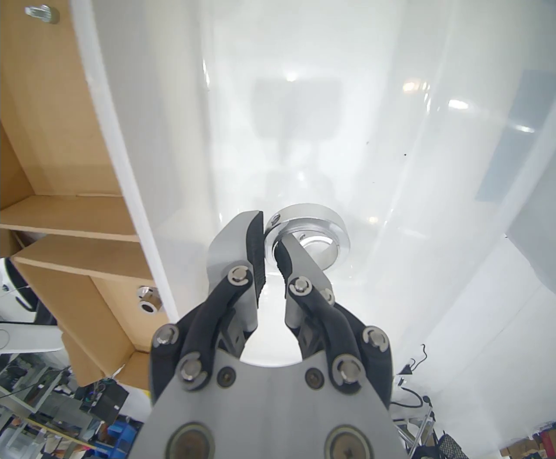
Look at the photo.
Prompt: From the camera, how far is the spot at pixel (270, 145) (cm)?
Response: 17.7 cm.

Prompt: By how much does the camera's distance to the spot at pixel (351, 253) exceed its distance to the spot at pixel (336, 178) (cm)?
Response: 4.0 cm.

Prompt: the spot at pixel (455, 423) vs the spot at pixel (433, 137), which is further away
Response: The spot at pixel (455, 423).

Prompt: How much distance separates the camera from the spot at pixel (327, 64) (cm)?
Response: 14.3 cm.

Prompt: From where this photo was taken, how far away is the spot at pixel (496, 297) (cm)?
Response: 115.7 cm.

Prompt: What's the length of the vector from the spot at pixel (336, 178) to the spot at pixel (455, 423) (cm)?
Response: 364.6 cm.

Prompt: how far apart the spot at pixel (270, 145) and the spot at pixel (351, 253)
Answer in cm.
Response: 13.9 cm.

